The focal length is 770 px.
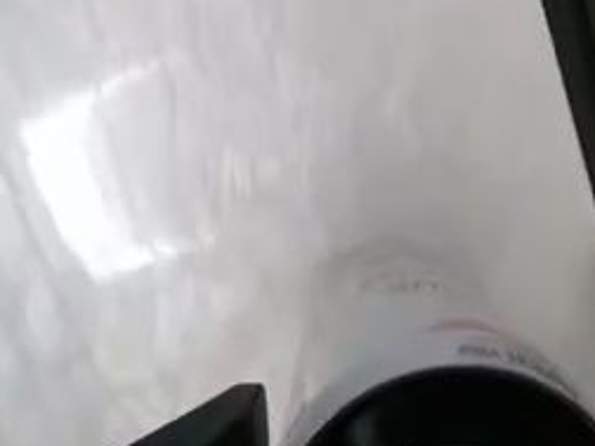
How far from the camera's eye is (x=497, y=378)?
0.11m

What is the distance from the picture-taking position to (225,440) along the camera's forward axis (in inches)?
3.47

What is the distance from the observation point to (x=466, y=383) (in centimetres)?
11.3

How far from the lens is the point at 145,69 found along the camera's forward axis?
228mm

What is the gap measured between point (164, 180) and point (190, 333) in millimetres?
46

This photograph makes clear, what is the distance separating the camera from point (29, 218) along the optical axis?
23.4cm

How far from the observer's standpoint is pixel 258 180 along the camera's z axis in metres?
0.23

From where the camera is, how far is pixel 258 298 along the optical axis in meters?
0.23

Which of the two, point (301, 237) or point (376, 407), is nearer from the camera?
point (376, 407)

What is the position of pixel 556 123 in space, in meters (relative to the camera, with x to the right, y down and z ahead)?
(0.078, -0.030, 0.224)

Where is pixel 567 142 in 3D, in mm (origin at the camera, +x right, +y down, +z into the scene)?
(81, -24, 224)

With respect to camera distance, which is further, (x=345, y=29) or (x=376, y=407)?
(x=345, y=29)

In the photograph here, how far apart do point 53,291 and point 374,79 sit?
11.3 cm

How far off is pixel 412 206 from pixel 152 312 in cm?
8.4

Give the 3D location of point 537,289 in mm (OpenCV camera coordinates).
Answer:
(74, 20, 229)

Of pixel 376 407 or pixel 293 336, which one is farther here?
pixel 293 336

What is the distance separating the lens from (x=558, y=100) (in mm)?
223

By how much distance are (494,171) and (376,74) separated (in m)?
0.04

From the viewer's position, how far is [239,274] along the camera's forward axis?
23.2 centimetres

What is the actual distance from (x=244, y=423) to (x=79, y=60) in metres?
0.16

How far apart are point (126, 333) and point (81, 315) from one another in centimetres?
1.4
